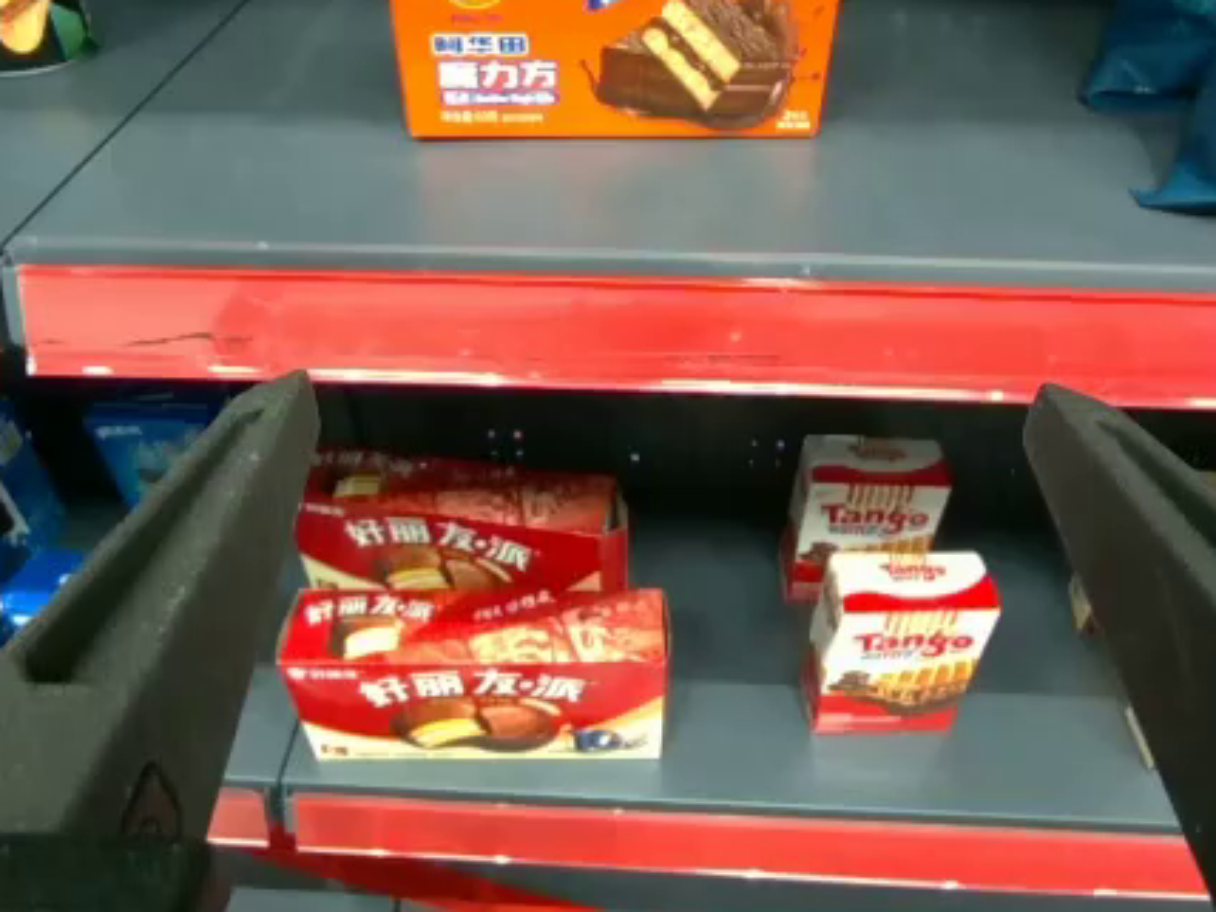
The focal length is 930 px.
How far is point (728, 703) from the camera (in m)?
0.655
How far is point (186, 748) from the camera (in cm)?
8.4
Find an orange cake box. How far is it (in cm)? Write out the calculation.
Location: (617, 35)
Endpoints: (396, 31), (833, 31)
Apparent span = 833 - 396 = 437 px
True span ≈ 17.0 cm
Distance = focal length × true span / apparent span = 930 × 17.0 / 437 = 36.2 cm
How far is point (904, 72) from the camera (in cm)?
44.1
